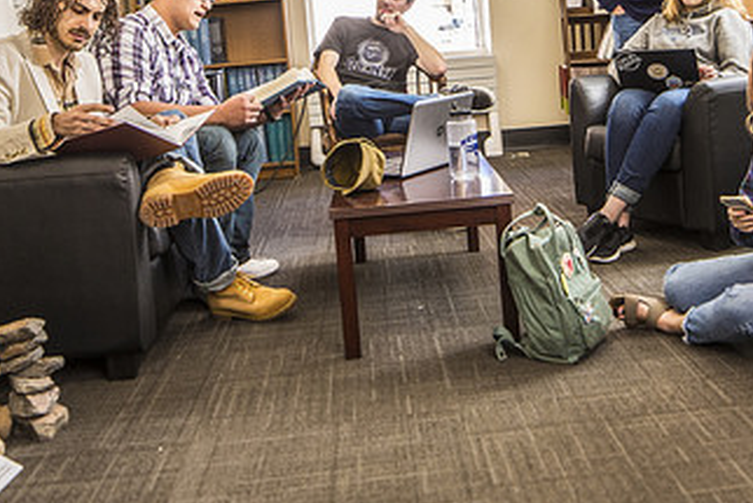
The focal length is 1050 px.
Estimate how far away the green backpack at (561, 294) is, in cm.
255.5
